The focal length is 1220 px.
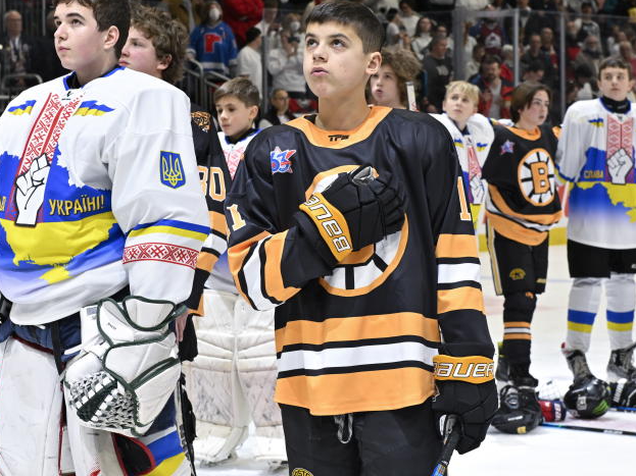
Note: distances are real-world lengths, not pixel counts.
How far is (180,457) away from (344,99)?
96 cm

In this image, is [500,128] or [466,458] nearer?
[466,458]

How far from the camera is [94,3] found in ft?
9.17

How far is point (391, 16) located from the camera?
41.6ft

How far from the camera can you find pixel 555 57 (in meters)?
12.1

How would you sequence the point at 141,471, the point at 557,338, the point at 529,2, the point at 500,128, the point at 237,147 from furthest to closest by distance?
the point at 529,2 > the point at 557,338 > the point at 500,128 > the point at 237,147 > the point at 141,471

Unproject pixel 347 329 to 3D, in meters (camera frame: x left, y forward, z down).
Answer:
(-0.06, 2.53, 0.19)

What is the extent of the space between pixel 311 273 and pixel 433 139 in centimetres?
40

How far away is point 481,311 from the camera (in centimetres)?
255

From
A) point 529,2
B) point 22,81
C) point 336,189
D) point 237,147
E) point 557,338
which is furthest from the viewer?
point 529,2

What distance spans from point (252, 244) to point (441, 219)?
40cm

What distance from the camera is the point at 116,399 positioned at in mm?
2541

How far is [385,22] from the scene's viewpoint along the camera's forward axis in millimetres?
12289

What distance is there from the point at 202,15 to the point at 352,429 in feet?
30.9

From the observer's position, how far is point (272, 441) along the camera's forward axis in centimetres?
475

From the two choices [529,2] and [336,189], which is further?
[529,2]

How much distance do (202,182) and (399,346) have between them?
1402 millimetres

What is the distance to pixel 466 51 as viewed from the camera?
11764 millimetres

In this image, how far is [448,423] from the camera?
2520 millimetres

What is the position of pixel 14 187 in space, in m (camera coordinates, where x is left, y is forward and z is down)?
(0.68, 2.77, -0.11)

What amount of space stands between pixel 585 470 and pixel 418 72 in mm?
1692

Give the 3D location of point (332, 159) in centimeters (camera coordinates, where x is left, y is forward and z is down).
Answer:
(-3, 259, -17)

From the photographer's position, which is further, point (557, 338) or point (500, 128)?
point (557, 338)
